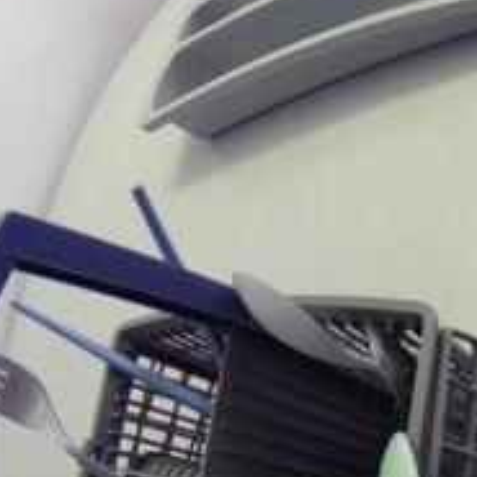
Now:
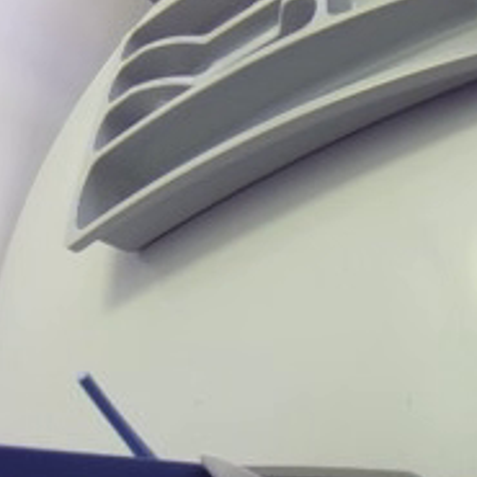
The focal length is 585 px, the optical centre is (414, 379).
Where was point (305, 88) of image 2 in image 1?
[390, 2]
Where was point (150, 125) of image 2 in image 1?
[234, 21]
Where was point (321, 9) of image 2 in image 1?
out of view
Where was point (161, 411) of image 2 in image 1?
hidden
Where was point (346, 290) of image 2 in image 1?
[404, 185]
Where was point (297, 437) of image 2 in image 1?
hidden
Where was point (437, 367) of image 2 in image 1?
out of view
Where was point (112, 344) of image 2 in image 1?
[171, 222]
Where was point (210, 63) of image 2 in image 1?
out of view
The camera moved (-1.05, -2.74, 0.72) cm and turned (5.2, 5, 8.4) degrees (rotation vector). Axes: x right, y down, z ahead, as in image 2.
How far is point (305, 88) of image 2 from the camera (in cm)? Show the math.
Same point in image 1: (390, 2)
Lens distortion: too large to triangulate
Estimated depth ≈ 38.3 cm
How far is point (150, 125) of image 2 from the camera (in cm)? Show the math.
Same point in image 1: (234, 21)
Lens distortion: too large to triangulate
Estimated depth ≈ 38.8 cm
